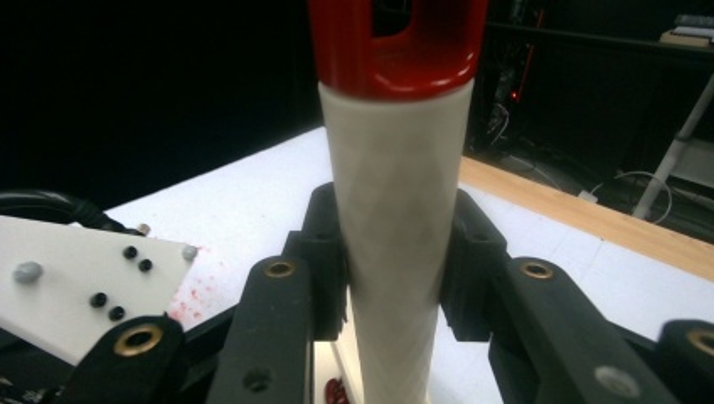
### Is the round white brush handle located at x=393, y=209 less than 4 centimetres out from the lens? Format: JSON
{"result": false}

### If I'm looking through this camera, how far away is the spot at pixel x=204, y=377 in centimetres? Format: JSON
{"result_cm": 6.2}

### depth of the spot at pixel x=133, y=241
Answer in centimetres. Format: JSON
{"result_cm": 13.0}

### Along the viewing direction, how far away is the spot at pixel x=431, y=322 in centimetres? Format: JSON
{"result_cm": 9.3}

